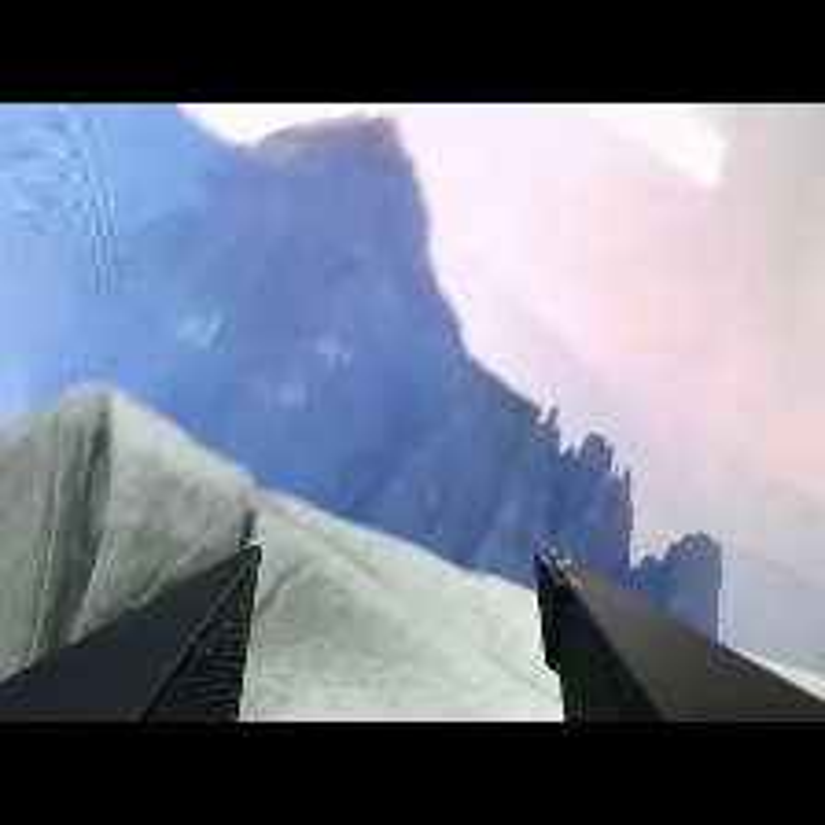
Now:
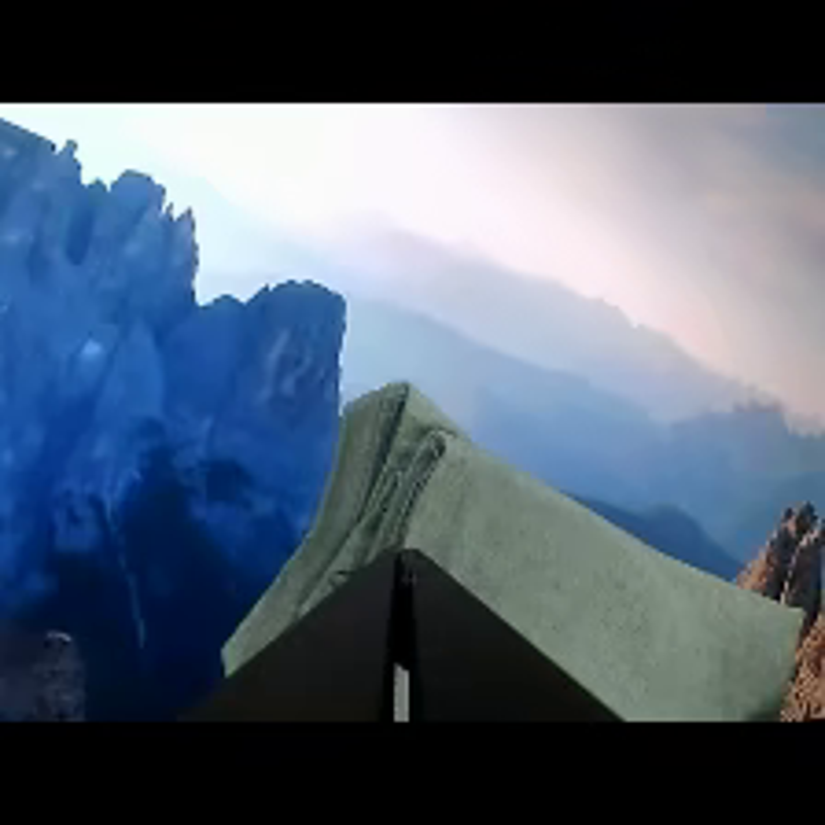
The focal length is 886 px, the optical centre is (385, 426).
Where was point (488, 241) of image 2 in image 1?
[635, 354]
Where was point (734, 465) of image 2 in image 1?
out of view
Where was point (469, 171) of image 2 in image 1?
[617, 265]
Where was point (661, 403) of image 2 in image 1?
[782, 549]
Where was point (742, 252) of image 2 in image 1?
out of view
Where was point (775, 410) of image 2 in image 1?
out of view
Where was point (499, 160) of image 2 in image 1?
[643, 254]
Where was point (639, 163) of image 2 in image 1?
[762, 268]
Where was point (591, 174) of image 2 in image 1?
[723, 278]
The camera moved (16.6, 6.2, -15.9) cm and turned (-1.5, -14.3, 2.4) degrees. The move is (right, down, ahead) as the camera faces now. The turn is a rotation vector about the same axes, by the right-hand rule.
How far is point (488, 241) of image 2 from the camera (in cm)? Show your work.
In image 1: (635, 354)
Lens distortion: small
With the camera's turn undone = (635, 354) rotated by (1.5, 14.3, -2.4) degrees = (894, 304)
Disparity in x = 894 − 488 = 406 px
Pixels from centre = 894 − 385 = 509 px
Depth = (focal length × move right − pixels from centre × move ahead) ÷ disparity = (886 × 16.6 − 509 × (-15.9)) ÷ 406 = (14707.6 − (-8093.1)) ÷ 406 = 22800.7 ÷ 406 = 56.2 cm
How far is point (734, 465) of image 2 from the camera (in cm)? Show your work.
In image 1: out of view, so can't triangulate
Depth ≈ 61.9 cm
